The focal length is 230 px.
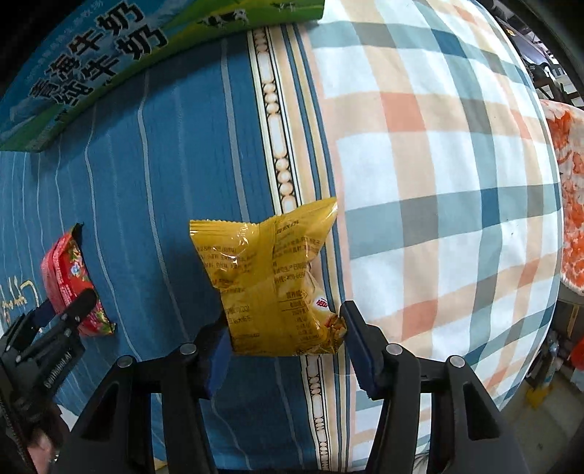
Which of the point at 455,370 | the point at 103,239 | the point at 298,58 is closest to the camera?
the point at 455,370

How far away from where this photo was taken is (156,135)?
0.11 meters

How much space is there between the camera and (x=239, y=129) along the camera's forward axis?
11.3cm

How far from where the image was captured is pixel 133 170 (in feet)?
0.39

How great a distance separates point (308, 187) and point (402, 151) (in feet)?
0.20

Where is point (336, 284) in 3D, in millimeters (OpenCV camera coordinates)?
(26, 22, 126)

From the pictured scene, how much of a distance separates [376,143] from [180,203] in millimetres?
120

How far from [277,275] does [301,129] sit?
3.20 inches

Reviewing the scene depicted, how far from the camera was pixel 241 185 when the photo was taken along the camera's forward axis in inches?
4.73

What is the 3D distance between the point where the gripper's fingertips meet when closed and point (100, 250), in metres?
0.15

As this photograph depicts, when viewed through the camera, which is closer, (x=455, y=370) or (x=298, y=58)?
(x=455, y=370)

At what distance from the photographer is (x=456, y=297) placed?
127mm

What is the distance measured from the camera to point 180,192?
0.12 m

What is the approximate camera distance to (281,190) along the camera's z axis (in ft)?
0.39

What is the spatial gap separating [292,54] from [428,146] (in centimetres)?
10.1

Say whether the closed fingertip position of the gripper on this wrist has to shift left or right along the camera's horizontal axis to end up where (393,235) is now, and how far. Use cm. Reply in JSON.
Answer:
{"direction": "right", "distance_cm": 5.8}

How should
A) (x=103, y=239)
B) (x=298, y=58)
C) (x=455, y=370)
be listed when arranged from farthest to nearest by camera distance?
1. (x=103, y=239)
2. (x=298, y=58)
3. (x=455, y=370)

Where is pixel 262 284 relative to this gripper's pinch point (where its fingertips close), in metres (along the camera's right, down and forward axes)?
(-0.012, -0.022, -0.043)

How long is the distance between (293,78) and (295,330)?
13.4cm

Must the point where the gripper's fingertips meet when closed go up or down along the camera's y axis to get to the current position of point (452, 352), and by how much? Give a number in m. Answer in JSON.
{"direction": "down", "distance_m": 0.049}

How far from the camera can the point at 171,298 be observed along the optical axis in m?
0.14

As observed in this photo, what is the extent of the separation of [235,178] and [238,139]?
0.02 meters

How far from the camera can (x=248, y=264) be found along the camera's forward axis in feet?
0.29

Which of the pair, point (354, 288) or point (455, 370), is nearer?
point (455, 370)

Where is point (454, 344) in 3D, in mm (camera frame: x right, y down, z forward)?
(132, 78, 132)

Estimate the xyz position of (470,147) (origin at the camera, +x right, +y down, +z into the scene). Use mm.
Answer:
(123, -68, 106)
